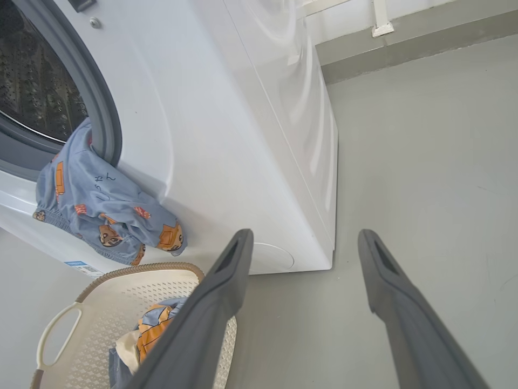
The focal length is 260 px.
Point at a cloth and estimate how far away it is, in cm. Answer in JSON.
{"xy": [94, 204], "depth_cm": 31.5}
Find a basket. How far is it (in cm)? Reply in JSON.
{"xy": [111, 304], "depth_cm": 48.3}
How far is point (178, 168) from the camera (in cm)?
30.4
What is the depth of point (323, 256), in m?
0.422
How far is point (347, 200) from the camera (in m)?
0.561
